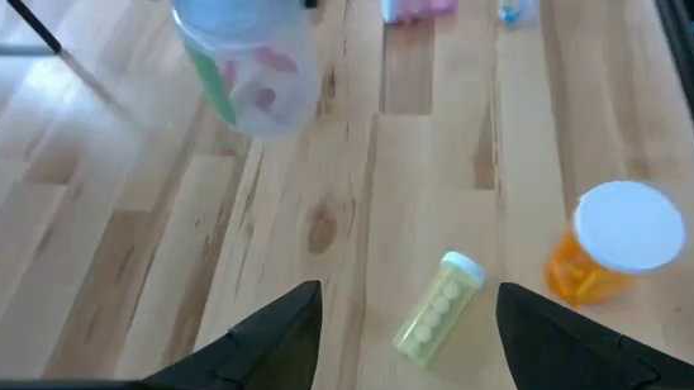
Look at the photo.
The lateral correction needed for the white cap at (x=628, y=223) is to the right.
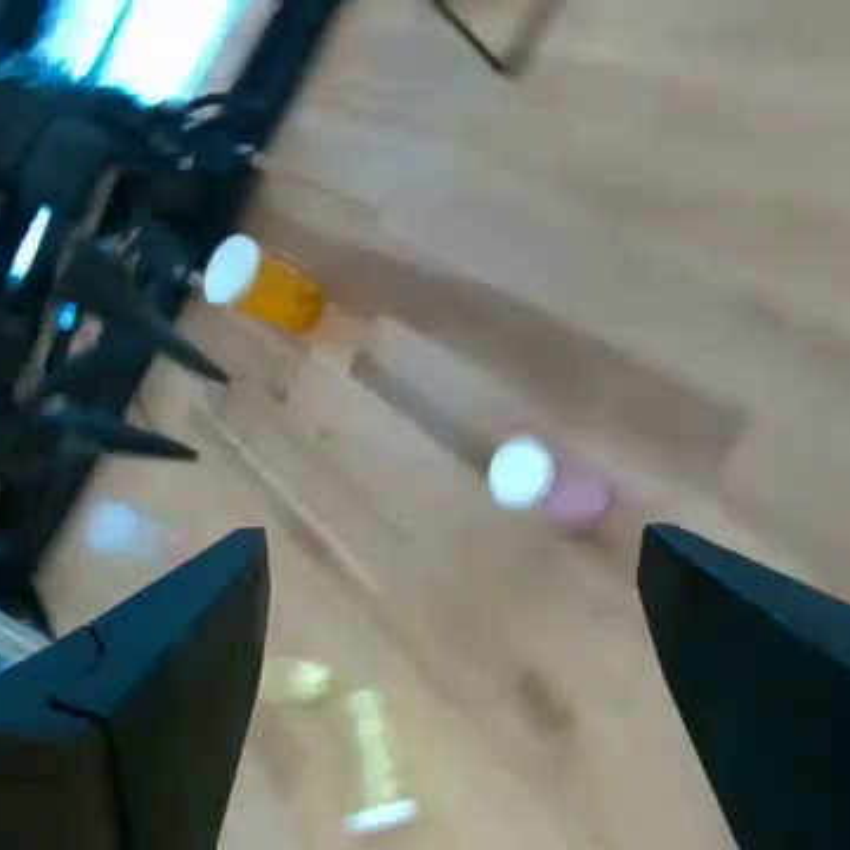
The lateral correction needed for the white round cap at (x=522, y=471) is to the right.
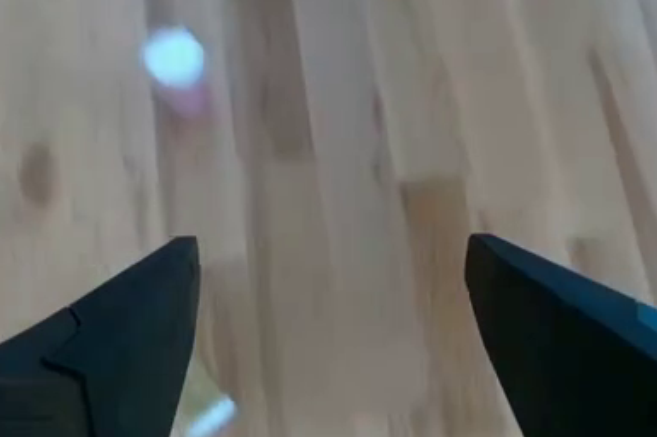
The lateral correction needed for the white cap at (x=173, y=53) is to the left.
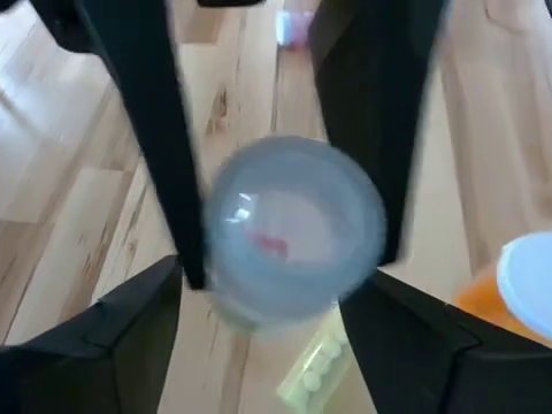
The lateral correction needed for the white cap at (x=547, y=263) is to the right.
